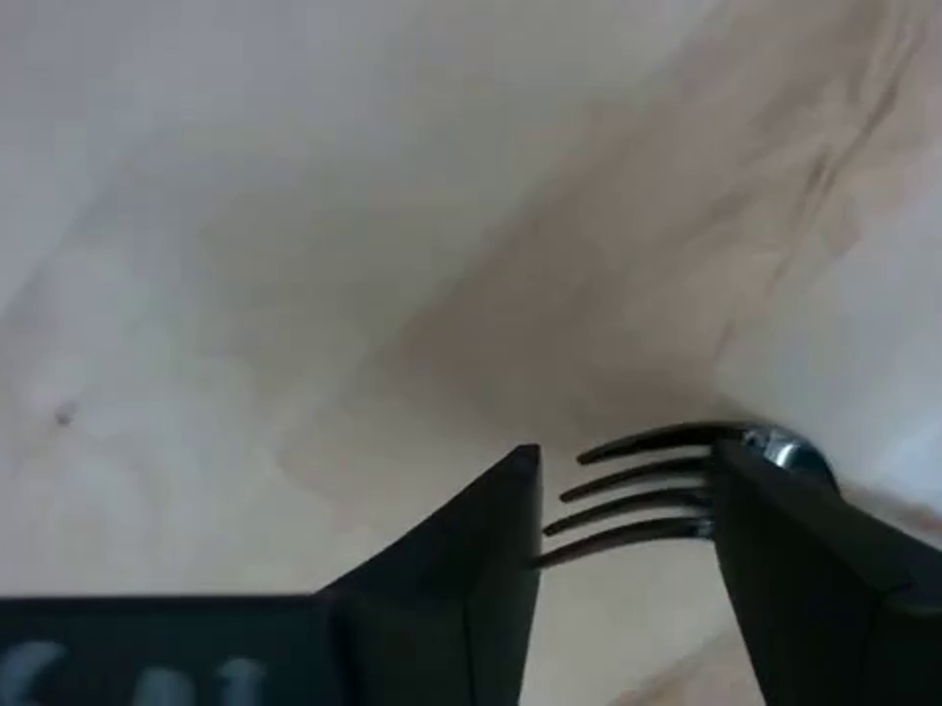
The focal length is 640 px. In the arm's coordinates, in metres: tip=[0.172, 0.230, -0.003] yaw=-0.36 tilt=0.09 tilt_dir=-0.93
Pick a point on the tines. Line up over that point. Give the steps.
Tines: at (640, 499)
Spot straight below the gripper: (615, 445)
Error right in the image ~ 0.006 m
Error up in the image ~ -0.012 m
Image right, in the arm's axes = (cos(yaw), sin(yaw)) = (cos(-0.36), sin(-0.36)) = (0.936, -0.352)
Image up, in the arm's axes = (-sin(yaw), cos(yaw)) = (0.352, 0.936)
Move = error right * image right + error up * image up = 0.006 * (0.936, -0.352) + (-0.012) * (0.352, 0.936) = (0.001, -0.013) m
New position = tip + move = (0.172, 0.230) + (0.001, -0.013) = (0.173, 0.217) m
Length of the move = sqrt(0.001**2 + (-0.013)**2) = 0.013 m
Lined up before the move (within 0.02 m)? 0.013 < 0.02, so yes
